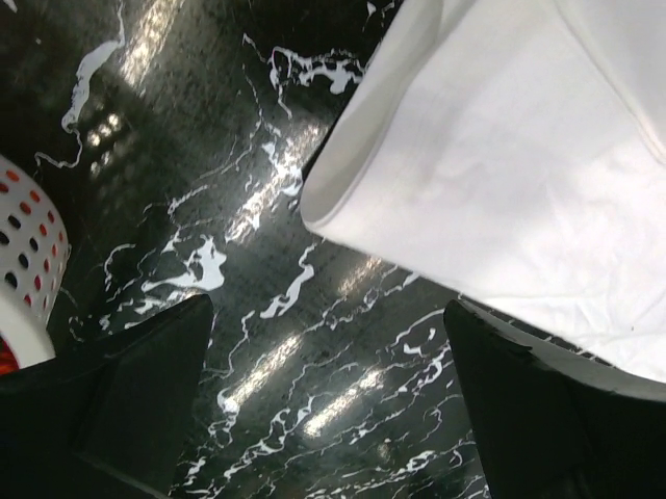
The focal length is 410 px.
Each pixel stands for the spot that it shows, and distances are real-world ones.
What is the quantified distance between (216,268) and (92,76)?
0.11 m

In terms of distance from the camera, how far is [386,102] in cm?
18.4

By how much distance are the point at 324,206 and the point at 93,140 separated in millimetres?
111

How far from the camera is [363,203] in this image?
17.8 centimetres

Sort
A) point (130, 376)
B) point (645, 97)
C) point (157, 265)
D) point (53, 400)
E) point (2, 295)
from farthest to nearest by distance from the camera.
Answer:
point (157, 265), point (645, 97), point (2, 295), point (130, 376), point (53, 400)

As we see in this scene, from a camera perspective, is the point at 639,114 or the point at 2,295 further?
the point at 639,114

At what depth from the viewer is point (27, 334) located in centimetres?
13.8

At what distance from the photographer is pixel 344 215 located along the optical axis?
0.587 ft

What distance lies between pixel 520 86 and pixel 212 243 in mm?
173

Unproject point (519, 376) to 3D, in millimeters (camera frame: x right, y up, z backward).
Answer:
(43, -29, -93)

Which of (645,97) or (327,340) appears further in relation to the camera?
(327,340)

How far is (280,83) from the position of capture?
179 mm

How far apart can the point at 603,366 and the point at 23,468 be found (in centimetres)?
10.7

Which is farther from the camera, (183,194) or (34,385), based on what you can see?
(183,194)

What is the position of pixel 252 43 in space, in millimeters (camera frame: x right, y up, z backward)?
(-34, 88, -168)

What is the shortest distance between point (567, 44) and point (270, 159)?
141 millimetres

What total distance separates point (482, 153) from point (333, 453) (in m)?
0.32

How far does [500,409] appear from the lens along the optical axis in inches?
4.13

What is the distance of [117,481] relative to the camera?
0.09 m

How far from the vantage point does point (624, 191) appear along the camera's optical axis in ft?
0.71

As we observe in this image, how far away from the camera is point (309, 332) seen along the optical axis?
280mm

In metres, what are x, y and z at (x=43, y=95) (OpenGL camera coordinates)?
(-0.125, 0.068, -0.172)

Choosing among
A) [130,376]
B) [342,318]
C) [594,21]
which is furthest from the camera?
[342,318]
